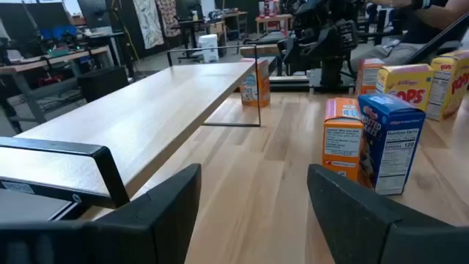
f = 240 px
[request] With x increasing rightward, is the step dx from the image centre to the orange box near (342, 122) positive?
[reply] yes
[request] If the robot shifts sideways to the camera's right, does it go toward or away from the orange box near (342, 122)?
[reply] toward
